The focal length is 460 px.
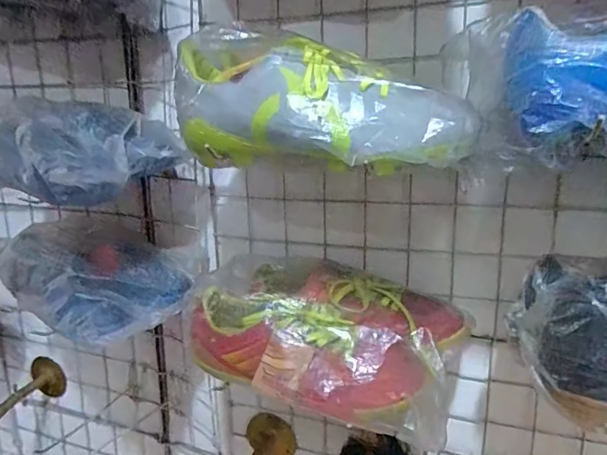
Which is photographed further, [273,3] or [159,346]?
[159,346]

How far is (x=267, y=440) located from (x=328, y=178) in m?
0.394

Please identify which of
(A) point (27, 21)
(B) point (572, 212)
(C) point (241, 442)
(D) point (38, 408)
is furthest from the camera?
(D) point (38, 408)

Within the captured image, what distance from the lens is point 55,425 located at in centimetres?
81.4

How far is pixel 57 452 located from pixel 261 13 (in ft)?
2.691

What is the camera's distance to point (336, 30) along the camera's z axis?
0.501 m

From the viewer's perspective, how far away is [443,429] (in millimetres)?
554

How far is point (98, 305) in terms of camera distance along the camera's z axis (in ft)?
1.520

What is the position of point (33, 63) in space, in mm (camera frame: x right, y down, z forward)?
(-374, -228, 640)

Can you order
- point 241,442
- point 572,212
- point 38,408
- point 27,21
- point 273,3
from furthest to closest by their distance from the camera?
point 38,408, point 241,442, point 27,21, point 273,3, point 572,212

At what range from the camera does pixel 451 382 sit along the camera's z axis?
21.66 inches

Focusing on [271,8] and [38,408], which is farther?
[38,408]

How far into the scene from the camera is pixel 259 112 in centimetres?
35.3

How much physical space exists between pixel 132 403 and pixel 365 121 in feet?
2.010

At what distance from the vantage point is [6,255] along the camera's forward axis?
0.543 metres

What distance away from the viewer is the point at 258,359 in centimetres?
41.8

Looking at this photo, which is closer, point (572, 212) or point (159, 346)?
point (572, 212)

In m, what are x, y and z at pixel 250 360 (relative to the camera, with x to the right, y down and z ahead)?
(-0.048, 0.121, 0.420)

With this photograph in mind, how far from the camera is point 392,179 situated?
514 mm

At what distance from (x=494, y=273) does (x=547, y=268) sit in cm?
11.1

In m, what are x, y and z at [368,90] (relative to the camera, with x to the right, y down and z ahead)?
(0.049, -0.103, 0.347)

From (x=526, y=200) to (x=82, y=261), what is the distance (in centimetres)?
48.4

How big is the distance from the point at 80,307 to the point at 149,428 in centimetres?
33.7
